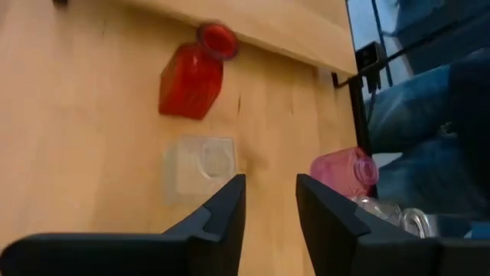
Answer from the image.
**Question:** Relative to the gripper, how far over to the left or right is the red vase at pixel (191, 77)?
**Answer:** left 6.1 cm

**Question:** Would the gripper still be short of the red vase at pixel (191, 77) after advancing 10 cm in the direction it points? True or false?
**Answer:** true

